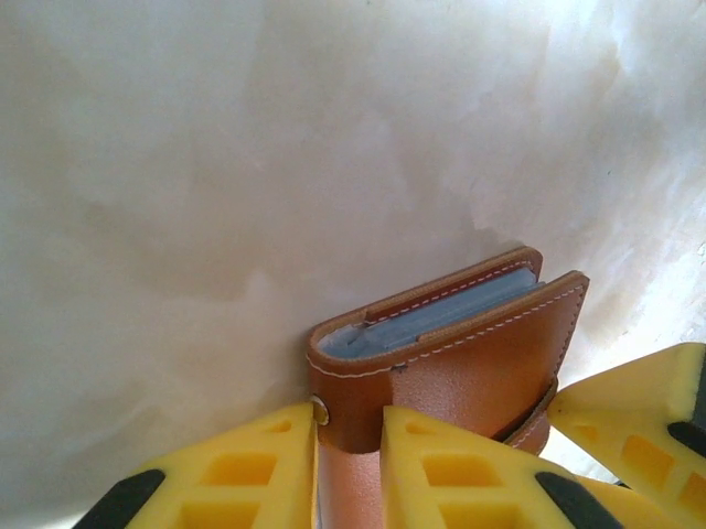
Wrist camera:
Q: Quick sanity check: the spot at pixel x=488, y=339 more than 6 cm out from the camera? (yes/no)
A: yes
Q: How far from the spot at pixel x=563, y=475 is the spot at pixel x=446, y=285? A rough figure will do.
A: 5 cm
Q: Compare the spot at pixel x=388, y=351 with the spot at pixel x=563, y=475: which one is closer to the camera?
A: the spot at pixel x=563, y=475
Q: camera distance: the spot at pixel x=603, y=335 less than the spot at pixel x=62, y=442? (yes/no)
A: no
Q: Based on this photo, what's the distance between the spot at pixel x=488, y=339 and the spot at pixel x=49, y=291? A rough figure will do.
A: 8 cm
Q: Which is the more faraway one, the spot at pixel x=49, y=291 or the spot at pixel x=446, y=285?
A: the spot at pixel x=446, y=285
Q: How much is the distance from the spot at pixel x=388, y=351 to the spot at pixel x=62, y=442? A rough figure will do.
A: 6 cm
